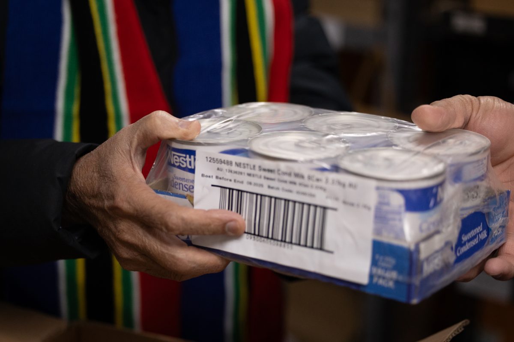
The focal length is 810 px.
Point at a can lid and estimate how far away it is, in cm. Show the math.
Position in the image: (392, 163)
Endpoints: (339, 160), (444, 167)
Size in the image = sqrt((444 - 339)^2 + (167 - 160)^2) = 105 px
Physical size: about 7.5 cm
Depth = focal length * physical size / size in the image = 810 * 7.5 / 105 = 57.9 cm
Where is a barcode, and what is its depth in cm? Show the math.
Position in the image: (278, 216)
Endpoints: (213, 186), (324, 233)
Size in the image = sqrt((324 - 213)^2 + (233 - 186)^2) = 121 px
Physical size: about 8.9 cm
Depth = focal length * physical size / size in the image = 810 * 8.9 / 121 = 59.6 cm
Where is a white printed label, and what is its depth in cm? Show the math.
Position in the image: (290, 213)
Endpoints: (195, 180), (370, 241)
Size in the image = sqrt((370 - 195)^2 + (241 - 180)^2) = 185 px
Physical size: about 13.5 cm
Depth = focal length * physical size / size in the image = 810 * 13.5 / 185 = 59.1 cm
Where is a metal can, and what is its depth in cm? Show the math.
Position in the image: (401, 190)
Endpoints: (369, 148), (432, 231)
Size in the image = sqrt((432 - 369)^2 + (231 - 148)^2) = 104 px
Physical size: about 7.2 cm
Depth = focal length * physical size / size in the image = 810 * 7.2 / 104 = 56.1 cm
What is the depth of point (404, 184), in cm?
55.2
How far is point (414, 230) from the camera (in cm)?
55.5
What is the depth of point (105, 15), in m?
0.866
